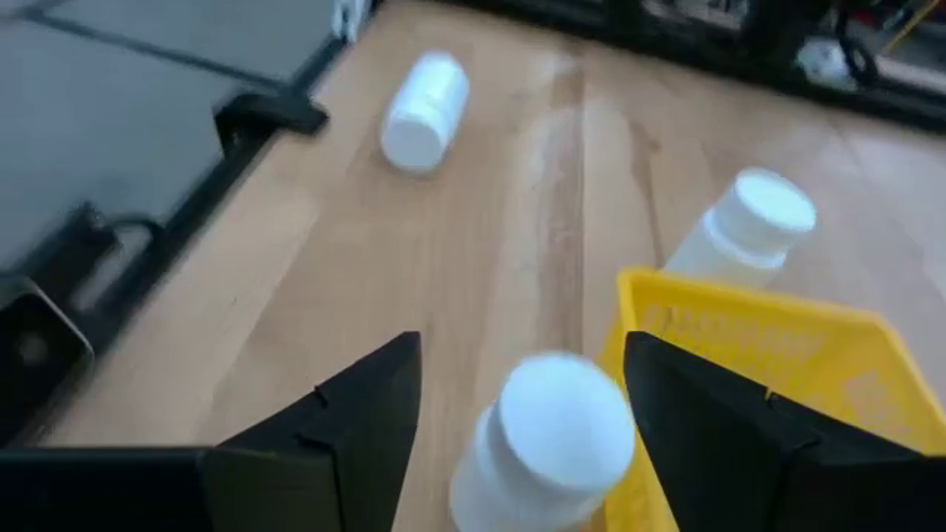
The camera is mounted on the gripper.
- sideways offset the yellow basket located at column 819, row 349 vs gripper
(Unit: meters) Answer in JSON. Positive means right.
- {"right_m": 0.128}
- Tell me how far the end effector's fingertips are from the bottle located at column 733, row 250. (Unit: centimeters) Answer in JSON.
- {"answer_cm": 14.3}
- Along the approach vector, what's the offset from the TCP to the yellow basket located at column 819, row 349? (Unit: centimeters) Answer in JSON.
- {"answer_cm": 7.2}
